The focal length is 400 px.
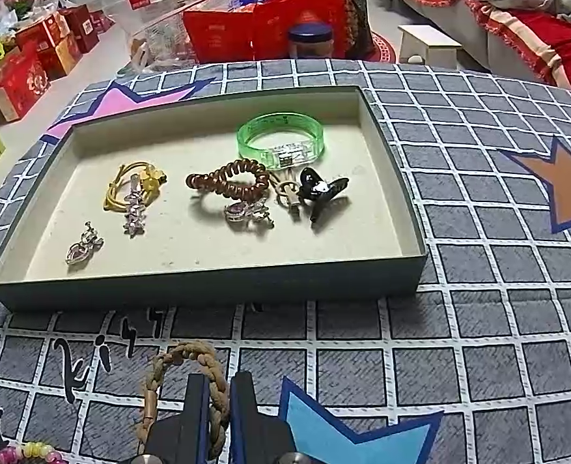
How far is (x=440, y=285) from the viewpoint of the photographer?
0.786ft

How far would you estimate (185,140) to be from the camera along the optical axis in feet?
1.200

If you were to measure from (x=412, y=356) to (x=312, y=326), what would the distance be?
2.37 inches

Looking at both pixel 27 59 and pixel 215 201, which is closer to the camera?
pixel 215 201

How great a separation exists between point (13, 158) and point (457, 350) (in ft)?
6.250

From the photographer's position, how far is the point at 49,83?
2092mm

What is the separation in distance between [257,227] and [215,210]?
0.038m

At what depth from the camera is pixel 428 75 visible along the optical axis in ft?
1.452

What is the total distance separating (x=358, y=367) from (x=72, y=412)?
16.5 centimetres

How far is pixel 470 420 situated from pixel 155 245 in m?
0.231

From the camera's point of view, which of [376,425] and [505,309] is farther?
[505,309]

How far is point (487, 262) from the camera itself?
24.9cm

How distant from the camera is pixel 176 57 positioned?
0.822 m

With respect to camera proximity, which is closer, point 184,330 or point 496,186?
point 184,330

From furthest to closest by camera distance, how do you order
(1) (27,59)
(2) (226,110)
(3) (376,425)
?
(1) (27,59) > (2) (226,110) > (3) (376,425)

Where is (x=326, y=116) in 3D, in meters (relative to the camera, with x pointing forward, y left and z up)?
(0.368, -0.041, 0.109)

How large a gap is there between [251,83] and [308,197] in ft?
0.761

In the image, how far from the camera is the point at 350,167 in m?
0.320

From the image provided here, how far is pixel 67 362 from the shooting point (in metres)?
0.212

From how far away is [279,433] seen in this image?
88mm

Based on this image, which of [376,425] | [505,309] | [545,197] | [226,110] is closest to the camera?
[376,425]

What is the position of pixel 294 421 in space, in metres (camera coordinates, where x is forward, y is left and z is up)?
(0.186, -0.007, -0.094)

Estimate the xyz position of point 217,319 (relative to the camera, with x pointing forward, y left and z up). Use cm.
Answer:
(23.1, 4.0, -5.1)
